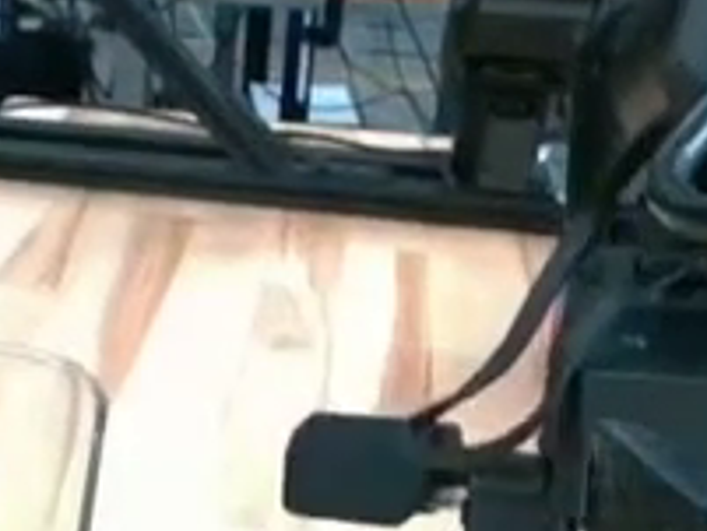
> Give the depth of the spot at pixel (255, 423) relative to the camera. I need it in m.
The depth is 0.47 m.
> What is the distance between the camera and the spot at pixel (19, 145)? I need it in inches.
Looks like 28 in.
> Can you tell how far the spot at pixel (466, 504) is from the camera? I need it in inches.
Close to 12 in.
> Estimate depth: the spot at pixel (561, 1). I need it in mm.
About 625 mm from the camera.
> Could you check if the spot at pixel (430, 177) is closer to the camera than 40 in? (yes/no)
Yes
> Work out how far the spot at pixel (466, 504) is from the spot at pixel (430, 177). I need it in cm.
Looks like 44 cm.
